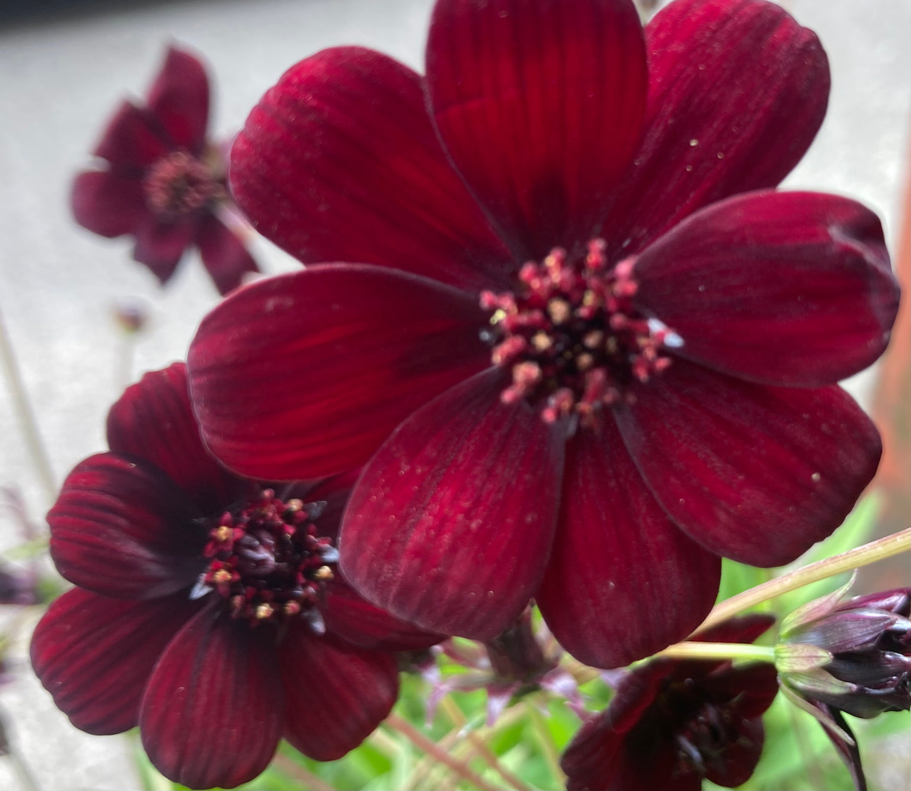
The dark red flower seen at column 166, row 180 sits 19.5 centimeters from the camera.
